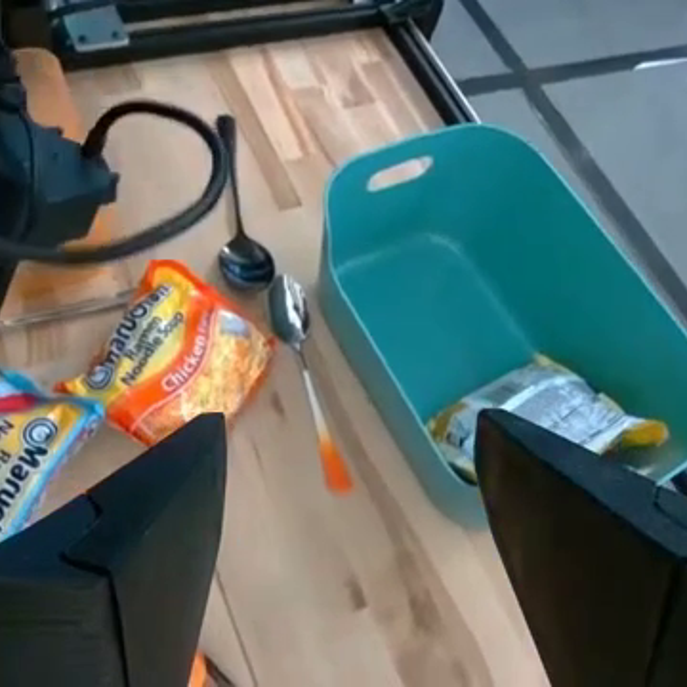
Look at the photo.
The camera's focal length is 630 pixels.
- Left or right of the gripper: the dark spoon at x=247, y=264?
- Left, that's it.
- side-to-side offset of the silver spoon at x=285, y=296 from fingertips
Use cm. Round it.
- Probably 3 centimeters to the left.
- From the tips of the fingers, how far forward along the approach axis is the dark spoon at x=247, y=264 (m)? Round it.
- 0.39 meters forward.
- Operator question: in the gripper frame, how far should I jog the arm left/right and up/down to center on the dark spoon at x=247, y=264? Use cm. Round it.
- It's 6 centimeters to the left and 6 centimeters down.
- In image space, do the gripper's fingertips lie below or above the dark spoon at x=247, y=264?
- In the photo, the gripper's fingertips are below the dark spoon at x=247, y=264.
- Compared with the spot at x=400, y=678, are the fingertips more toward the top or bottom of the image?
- The fingertips are closer to the top edge than the spot at x=400, y=678.
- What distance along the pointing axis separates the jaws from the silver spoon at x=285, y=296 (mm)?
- The silver spoon at x=285, y=296: 365 millimeters.
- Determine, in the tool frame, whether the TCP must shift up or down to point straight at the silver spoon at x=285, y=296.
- Move down.
